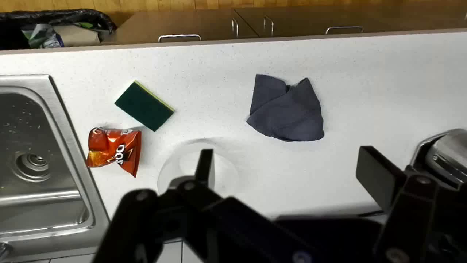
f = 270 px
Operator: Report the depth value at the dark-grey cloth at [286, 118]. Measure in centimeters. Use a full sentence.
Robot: In camera coordinates, the dark-grey cloth at [286, 118] has a depth of 64.0 centimeters.
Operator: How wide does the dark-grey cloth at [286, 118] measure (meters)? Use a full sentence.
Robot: The physical width of the dark-grey cloth at [286, 118] comes out to 0.168 meters.
